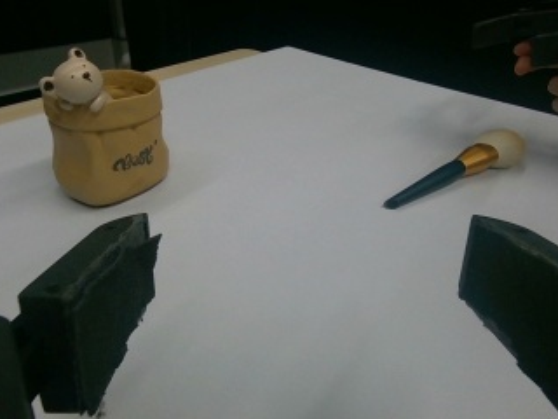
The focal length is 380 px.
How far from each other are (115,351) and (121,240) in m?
0.023

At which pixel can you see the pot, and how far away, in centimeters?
(108,142), 25.0 centimeters

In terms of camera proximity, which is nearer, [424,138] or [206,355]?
[206,355]

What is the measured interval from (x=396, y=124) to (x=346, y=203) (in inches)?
7.41

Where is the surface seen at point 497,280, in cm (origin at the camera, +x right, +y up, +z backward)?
(4.9, -1.6, -8.5)

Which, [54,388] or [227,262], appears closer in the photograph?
[54,388]

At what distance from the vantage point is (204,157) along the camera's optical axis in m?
0.350

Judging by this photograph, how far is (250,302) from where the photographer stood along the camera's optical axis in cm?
21.9

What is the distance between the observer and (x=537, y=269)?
0.246 feet

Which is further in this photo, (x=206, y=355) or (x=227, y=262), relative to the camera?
(x=227, y=262)

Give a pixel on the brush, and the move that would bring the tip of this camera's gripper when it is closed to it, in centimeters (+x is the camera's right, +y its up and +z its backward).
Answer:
(449, 171), offset (13.9, 3.9, -21.8)

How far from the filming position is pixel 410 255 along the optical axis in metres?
0.263

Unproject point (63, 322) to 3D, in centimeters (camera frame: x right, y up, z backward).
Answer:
(-3.6, -1.9, -6.2)

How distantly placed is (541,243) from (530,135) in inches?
18.14

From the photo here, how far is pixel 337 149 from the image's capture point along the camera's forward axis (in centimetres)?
38.4

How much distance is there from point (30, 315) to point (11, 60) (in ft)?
6.272

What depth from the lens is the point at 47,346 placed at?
0.210 feet

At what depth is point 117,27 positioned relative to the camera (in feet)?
5.498

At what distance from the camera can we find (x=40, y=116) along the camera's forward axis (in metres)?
0.398
